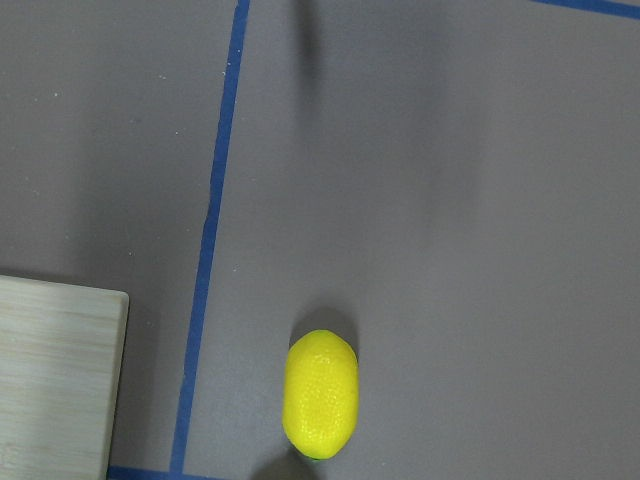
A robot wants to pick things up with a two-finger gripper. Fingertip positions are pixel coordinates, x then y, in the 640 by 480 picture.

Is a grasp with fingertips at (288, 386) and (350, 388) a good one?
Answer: No

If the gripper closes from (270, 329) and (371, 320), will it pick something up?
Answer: No

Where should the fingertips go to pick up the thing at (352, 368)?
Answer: [[268, 385], [370, 388]]

